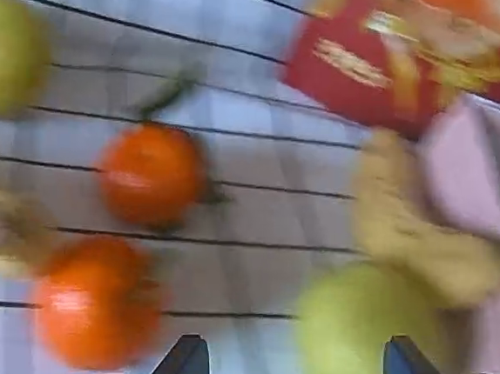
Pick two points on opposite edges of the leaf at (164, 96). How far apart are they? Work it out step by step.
True size ≈ 3.6 cm
Opposite edges: (138, 118), (201, 68)
Apparent size = √((201 − 138)² + (118 − 68)²) = 80 px
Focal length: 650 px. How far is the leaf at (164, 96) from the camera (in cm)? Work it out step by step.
Depth = focal length × true size / apparent size = 650 × 3.6 / 80 = 29.2 cm
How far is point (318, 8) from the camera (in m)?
0.373
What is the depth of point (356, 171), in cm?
37.1
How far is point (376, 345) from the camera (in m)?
0.226
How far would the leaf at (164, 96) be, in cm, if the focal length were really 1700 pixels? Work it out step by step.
Depth = focal length × true size / apparent size = 1700 × 3.6 / 80 = 76.5 cm
